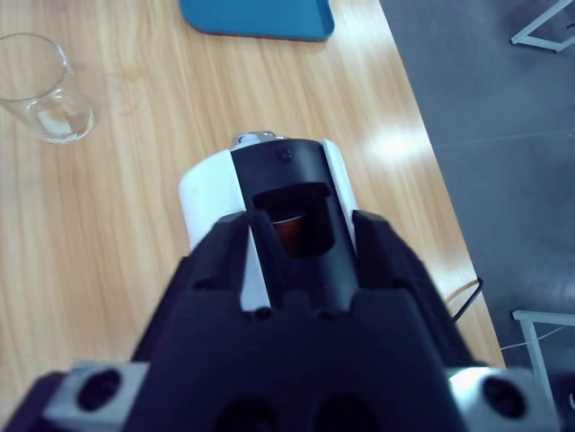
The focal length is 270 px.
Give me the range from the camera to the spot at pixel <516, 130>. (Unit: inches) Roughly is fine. ~69 inches
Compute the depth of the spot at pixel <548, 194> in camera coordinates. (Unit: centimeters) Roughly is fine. ~174 centimeters
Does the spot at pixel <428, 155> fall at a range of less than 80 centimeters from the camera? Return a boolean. True
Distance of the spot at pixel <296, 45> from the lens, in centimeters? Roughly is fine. ~42 centimeters
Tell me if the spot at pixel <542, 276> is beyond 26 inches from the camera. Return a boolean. True
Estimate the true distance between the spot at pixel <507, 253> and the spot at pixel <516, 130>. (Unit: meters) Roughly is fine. ~0.88 meters
